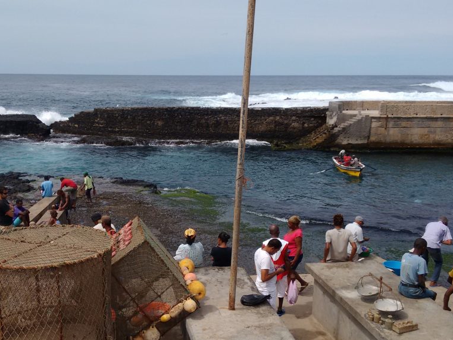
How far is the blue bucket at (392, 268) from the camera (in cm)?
907.0
